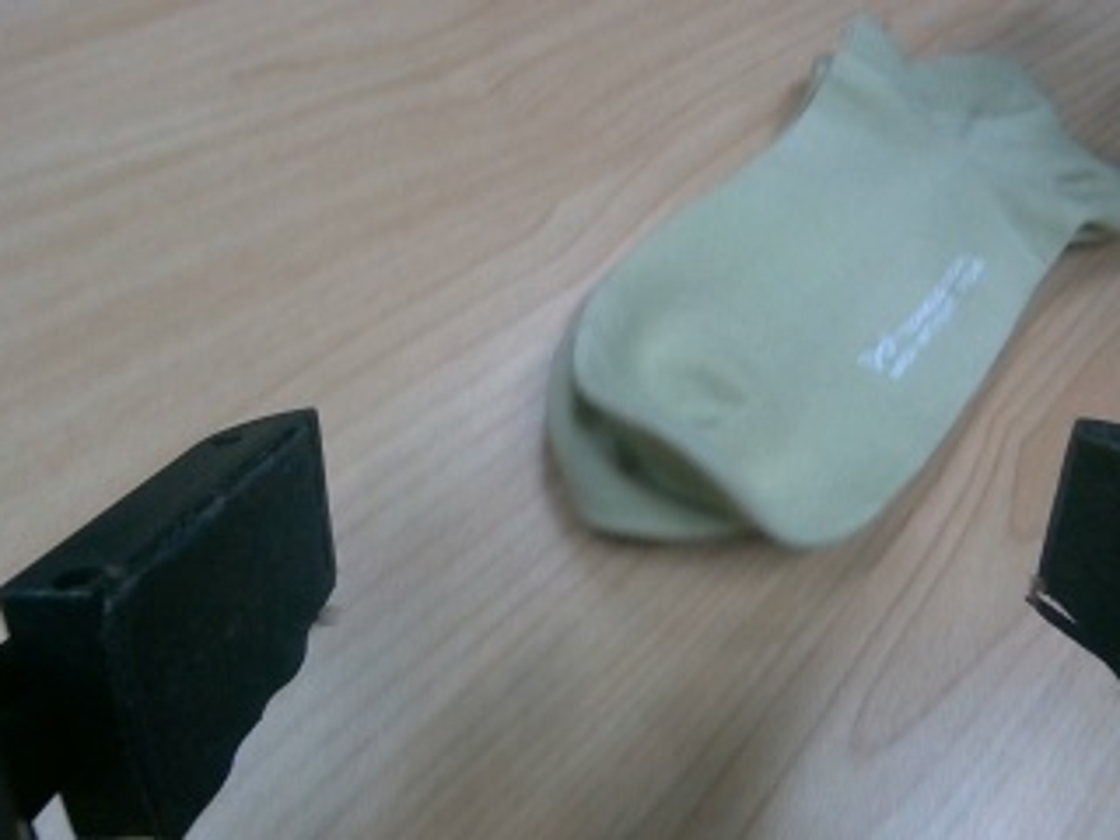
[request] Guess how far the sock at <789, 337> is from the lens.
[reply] 17.6 centimeters
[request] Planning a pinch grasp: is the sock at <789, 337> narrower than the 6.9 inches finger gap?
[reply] Yes
